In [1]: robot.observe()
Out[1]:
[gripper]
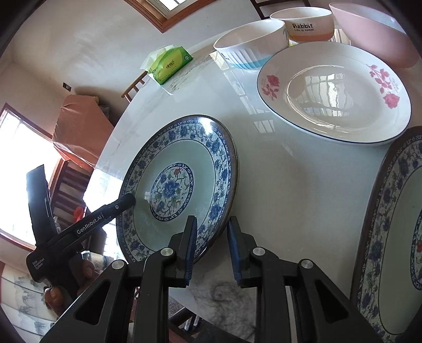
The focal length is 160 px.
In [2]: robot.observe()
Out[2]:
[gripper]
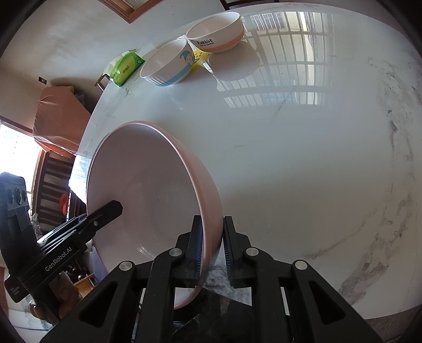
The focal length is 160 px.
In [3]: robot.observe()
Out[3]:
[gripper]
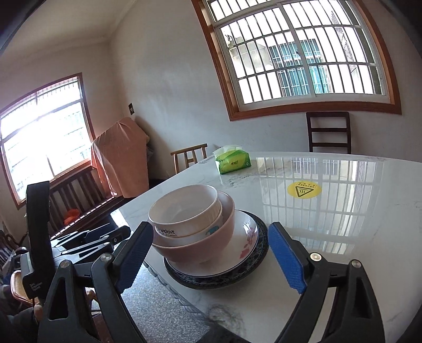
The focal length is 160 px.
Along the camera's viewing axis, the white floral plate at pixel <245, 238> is 0.265 m out.
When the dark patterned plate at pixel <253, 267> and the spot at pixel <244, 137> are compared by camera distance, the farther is the spot at pixel <244, 137>.
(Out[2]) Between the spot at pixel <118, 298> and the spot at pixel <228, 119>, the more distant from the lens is the spot at pixel <228, 119>.
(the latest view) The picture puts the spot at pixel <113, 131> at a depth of 2.029 m.
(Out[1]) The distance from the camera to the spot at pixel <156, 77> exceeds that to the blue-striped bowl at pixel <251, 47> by 0.240 m.
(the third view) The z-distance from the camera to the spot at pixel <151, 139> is 2.287 m.
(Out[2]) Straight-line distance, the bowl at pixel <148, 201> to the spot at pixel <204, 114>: 0.138 m.
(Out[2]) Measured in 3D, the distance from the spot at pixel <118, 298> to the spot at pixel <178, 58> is 0.292 m.
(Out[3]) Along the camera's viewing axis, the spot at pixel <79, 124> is 2.062 m out.
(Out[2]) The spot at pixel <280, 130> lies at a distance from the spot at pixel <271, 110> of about 0.031 m.
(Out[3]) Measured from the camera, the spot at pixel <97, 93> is 2.081 m away.
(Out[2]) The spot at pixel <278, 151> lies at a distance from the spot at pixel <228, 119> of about 0.078 m.
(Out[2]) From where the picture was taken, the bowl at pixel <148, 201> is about 0.172 m away.
